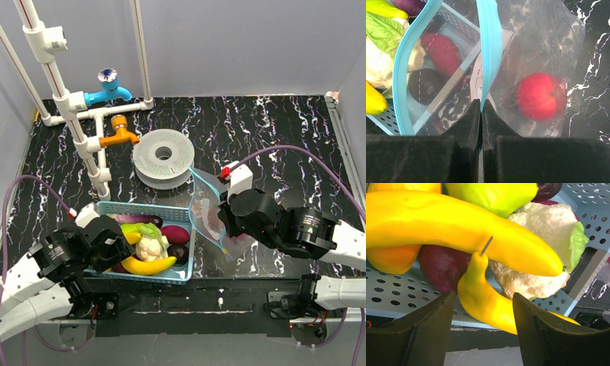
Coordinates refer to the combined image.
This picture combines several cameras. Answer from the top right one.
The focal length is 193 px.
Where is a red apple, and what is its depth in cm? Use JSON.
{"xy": [538, 96], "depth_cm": 34.1}
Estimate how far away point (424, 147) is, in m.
0.033
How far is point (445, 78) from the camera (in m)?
0.319
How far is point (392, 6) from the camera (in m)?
0.329
